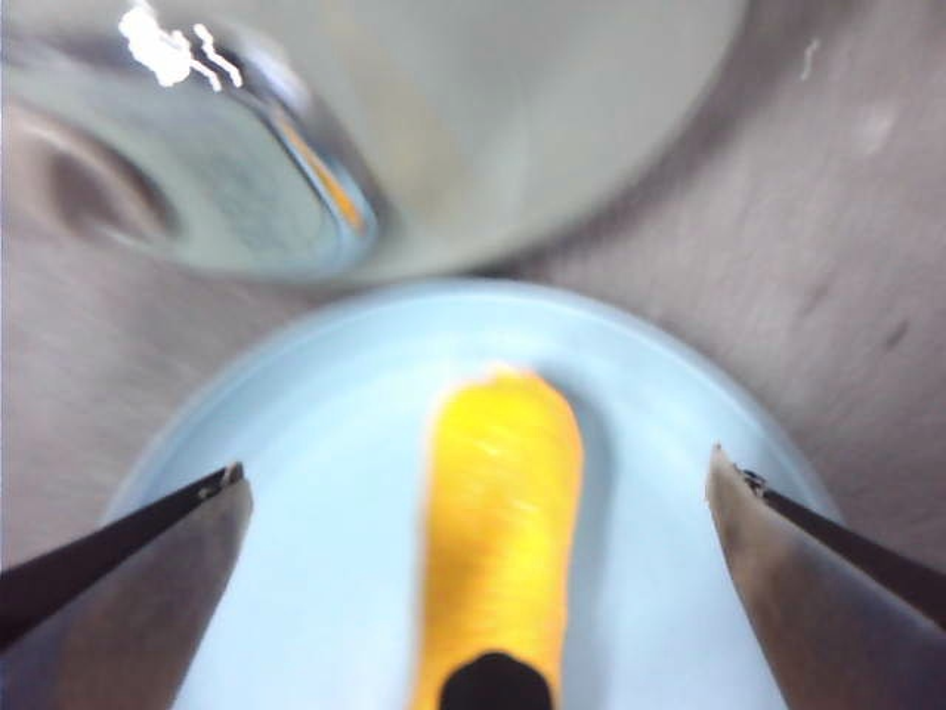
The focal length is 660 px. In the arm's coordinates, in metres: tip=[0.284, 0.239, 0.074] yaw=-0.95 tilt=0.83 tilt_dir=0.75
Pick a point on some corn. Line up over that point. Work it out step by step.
Corn: at (501, 518)
Going straight down, the gripper lands at: (503, 521)
Gap right in the picture ≈ -0.001 m
Gap up in the picture ≈ 0.001 m
Picture right, in the arm's axes = (cos(yaw), sin(yaw)) = (cos(-0.95), sin(-0.95)) = (0.582, -0.813)
Picture up, in the arm's axes = (-sin(yaw), cos(yaw)) = (0.813, 0.582)
Move = gap right × picture right + gap up × picture up = -0.001 × (0.582, -0.813) + 0.001 × (0.813, 0.582) = (0.000, 0.001) m
Goal = tip + move = (0.284, 0.239) + (0.000, 0.001) = (0.284, 0.240) m
Length of the move = √(0.000² + 0.001²) = 0.001 m
Lined up before moving (within 0.02 m)? 0.001 < 0.02, so yes
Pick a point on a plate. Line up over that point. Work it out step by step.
Plate: at (312, 445)
Going straight down, the gripper lands at: (503, 521)
Gap right in the picture ≈ -0.063 m
Gap up in the picture ≈ 0.029 m
Picture right, in the arm's axes = (cos(yaw), sin(yaw)) = (cos(-0.95), sin(-0.95)) = (0.582, -0.813)
Picture up, in the arm's axes = (-sin(yaw), cos(yaw)) = (0.813, 0.582)
Move = gap right × picture right + gap up × picture up = -0.063 × (0.582, -0.813) + 0.029 × (0.813, 0.582) = (-0.013, 0.068) m
Goal = tip + move = (0.284, 0.239) + (-0.013, 0.068) = (0.271, 0.307) m
Length of the move = √((-0.013)² + 0.068²) = 0.069 m
Lined up before moving (within 0.02 m)? 0.069 ≥ 0.02, so no
